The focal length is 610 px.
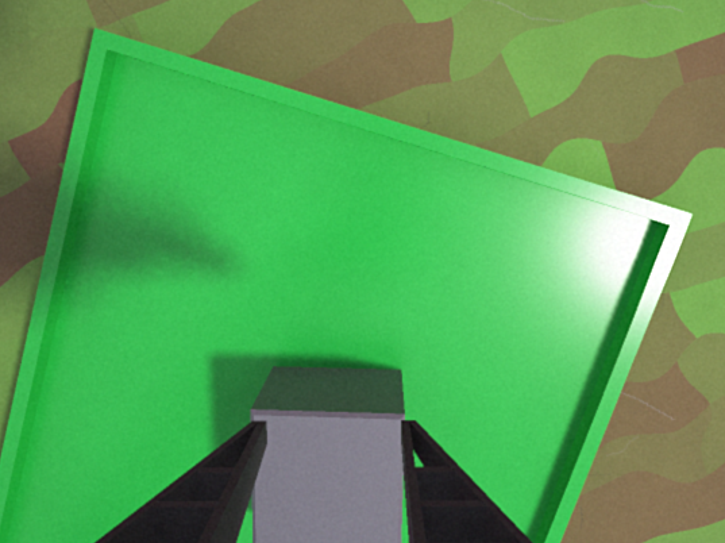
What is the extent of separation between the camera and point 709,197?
0.232 m

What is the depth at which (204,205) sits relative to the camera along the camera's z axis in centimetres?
23.7

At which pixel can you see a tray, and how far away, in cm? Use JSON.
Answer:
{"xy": [307, 269], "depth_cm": 24.0}

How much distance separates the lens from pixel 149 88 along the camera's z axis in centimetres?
22.9

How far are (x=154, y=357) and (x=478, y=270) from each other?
13.6cm

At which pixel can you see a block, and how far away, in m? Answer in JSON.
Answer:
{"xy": [330, 473], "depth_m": 0.208}

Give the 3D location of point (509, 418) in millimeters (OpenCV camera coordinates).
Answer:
(60, 60, 249)

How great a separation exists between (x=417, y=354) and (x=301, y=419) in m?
0.061

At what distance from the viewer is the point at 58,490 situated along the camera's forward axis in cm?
26.3

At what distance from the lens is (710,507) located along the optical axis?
10.11 inches

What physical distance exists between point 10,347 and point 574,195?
236mm

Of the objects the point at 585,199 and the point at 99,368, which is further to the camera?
the point at 99,368

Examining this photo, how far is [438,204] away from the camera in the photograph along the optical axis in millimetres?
234

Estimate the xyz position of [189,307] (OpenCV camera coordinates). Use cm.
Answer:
(-7.0, 1.4, 24.5)

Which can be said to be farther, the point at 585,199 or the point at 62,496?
the point at 62,496

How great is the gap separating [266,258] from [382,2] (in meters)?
0.107

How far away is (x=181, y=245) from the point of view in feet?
0.789

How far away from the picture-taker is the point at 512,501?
0.256 m
